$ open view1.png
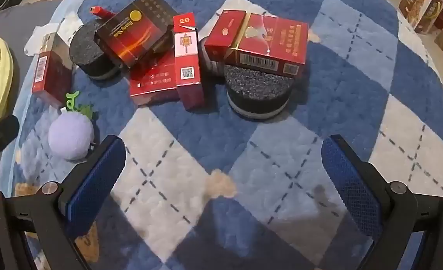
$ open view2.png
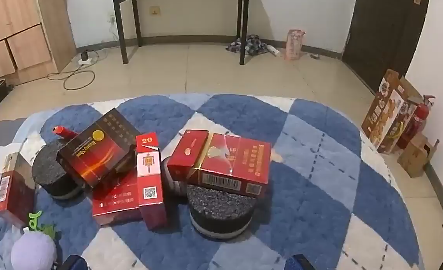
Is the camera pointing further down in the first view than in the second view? Yes.
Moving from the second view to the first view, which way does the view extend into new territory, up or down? Down.
